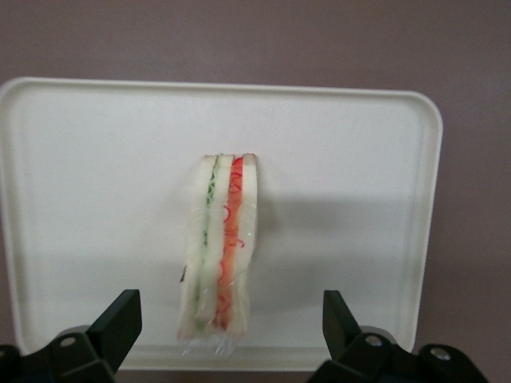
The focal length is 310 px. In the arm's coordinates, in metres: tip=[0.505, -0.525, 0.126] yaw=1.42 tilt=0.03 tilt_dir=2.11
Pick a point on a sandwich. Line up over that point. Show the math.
Sandwich: at (222, 248)
Going straight down, the gripper lands at: (237, 263)
Gap right in the image ≈ -0.010 m
Gap up in the image ≈ 0.009 m
Image right, in the arm's axes = (cos(yaw), sin(yaw)) = (cos(1.42), sin(1.42)) = (0.150, 0.989)
Image up, in the arm's axes = (-sin(yaw), cos(yaw)) = (-0.989, 0.150)
Move = gap right × image right + gap up × image up = -0.010 × (0.150, 0.989) + 0.009 × (-0.989, 0.150) = (-0.010, -0.009) m
Target = tip + move = (0.505, -0.525) + (-0.010, -0.009) = (0.495, -0.534) m
Length of the move = √((-0.010)² + (-0.009)²) = 0.013 m
Already lined up (within 0.02 m)? 0.013 < 0.02, so yes
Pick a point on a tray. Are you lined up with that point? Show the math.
Tray: at (96, 199)
Going straight down, the gripper lands at: (237, 263)
Gap right in the image ≈ -0.129 m
Gap up in the image ≈ 0.034 m
Image right, in the arm's axes = (cos(yaw), sin(yaw)) = (cos(1.42), sin(1.42)) = (0.150, 0.989)
Image up, in the arm's axes = (-sin(yaw), cos(yaw)) = (-0.989, 0.150)
Move = gap right × image right + gap up × image up = -0.129 × (0.150, 0.989) + 0.034 × (-0.989, 0.150) = (-0.053, -0.122) m
Target = tip + move = (0.505, -0.525) + (-0.053, -0.122) = (0.452, -0.647) m
Length of the move = √((-0.053)² + (-0.122)²) = 0.133 m
Lined up (within 0.02 m)? 0.133 ≥ 0.02, so no
